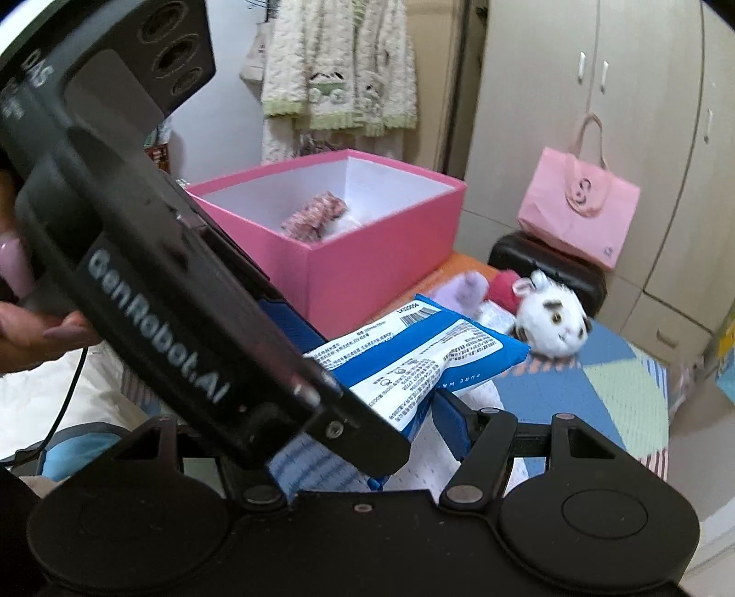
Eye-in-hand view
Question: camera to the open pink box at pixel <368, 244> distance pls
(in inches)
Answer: 10.8 inches

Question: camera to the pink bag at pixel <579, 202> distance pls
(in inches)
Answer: 29.6 inches

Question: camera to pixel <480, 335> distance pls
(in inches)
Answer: 6.5 inches

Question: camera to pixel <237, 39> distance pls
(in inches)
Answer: 40.9 inches

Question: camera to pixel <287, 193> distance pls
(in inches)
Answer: 17.0 inches

